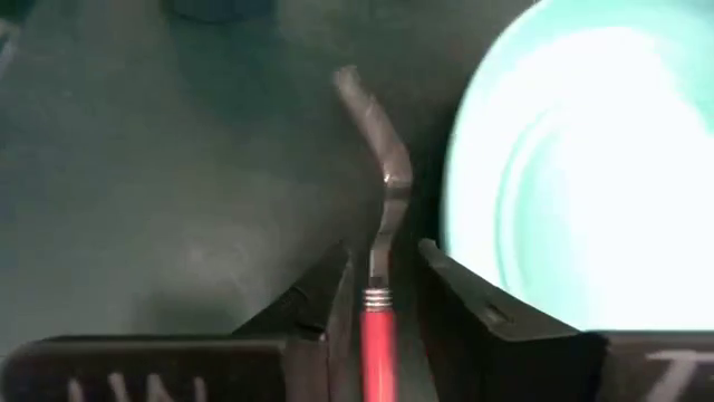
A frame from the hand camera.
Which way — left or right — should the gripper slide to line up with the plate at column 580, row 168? right
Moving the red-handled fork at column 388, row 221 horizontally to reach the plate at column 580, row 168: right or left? right
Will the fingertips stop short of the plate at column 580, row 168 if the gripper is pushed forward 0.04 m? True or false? true
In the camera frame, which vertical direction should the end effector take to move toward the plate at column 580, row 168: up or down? up
